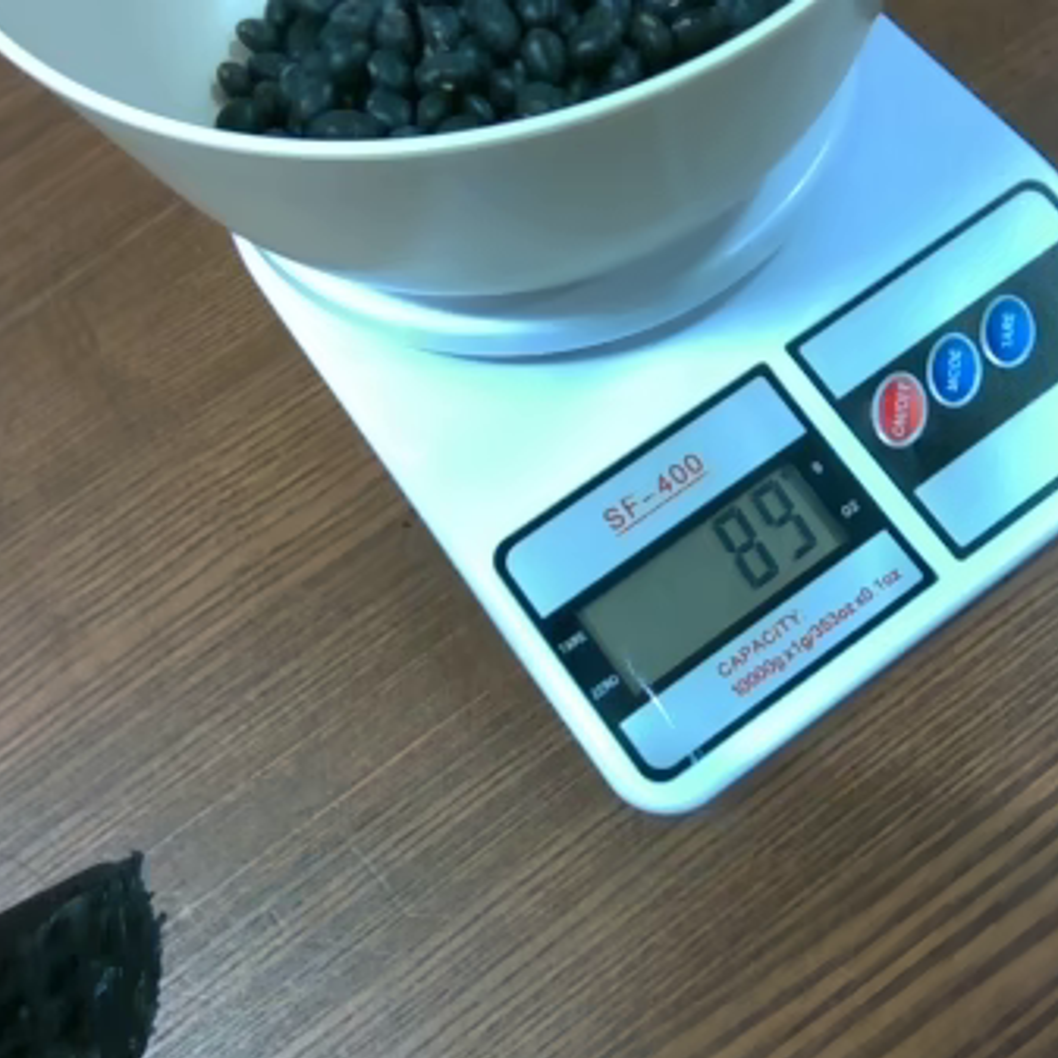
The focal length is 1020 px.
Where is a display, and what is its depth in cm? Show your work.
Position in the image: (755, 547)
Edge pixels: (606, 653), (816, 499)
Span in pixels = √((816 − 606)² + (653 − 499)²) = 260 px
Physical span ≈ 5.1 cm
Distance = focal length × physical span ÷ span in pixels = 1020 × 5.1 ÷ 260 = 20.0 cm
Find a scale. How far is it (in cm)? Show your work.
Position in the image: (733, 450)
Edge pixels: (440, 546), (1009, 132)
Span in pixels = √((1009 − 440)² + (546 − 132)²) = 704 px
Physical span ≈ 14.9 cm
Distance = focal length × physical span ÷ span in pixels = 1020 × 14.9 ÷ 704 = 21.6 cm
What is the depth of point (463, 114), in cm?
19.1
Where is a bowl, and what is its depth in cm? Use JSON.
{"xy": [503, 208], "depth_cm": 14.5}
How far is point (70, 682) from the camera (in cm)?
21.9
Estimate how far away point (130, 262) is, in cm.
25.3
